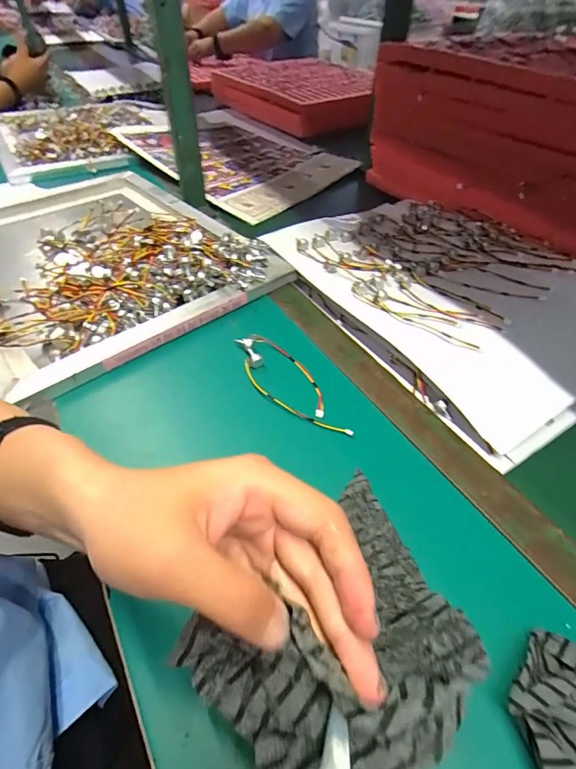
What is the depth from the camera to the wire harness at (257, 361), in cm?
44.0
